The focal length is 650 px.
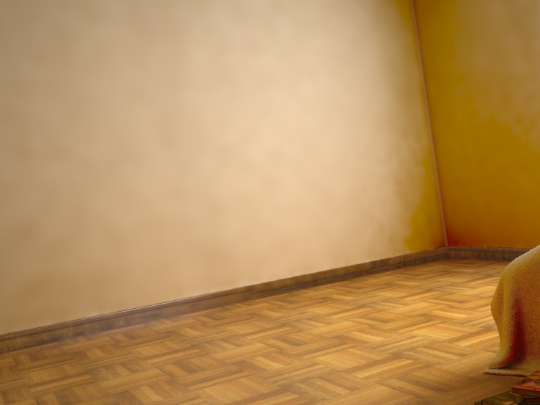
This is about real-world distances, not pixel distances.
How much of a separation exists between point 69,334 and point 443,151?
10.5 feet

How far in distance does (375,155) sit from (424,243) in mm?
859

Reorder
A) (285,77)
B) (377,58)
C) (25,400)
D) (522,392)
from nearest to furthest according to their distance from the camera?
(522,392) < (25,400) < (285,77) < (377,58)

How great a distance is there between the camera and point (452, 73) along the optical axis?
517cm

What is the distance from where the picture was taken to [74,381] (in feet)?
10.1

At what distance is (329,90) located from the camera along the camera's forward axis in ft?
16.7

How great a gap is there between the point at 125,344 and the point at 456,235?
9.55ft

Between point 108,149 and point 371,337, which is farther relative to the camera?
point 108,149

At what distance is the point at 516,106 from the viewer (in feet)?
15.1

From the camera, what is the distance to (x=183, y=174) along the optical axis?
14.9 feet

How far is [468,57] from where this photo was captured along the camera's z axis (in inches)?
196

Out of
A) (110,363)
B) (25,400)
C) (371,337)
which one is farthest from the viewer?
(110,363)

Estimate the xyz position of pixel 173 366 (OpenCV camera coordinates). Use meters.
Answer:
(-0.44, 0.74, 3.10)

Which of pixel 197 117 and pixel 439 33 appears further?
pixel 439 33

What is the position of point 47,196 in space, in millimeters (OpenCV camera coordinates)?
(-1387, -42, 4166)

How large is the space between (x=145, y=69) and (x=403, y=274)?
2414mm

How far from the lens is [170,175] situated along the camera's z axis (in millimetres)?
4507

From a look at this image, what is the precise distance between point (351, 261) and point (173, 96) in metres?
1.87

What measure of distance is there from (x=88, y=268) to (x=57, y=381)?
1.21 m

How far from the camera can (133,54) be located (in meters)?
4.42

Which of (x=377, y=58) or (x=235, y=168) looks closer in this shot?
(x=235, y=168)

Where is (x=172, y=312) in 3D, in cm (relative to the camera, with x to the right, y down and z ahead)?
(-64, 72, 448)

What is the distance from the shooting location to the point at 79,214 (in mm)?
4245
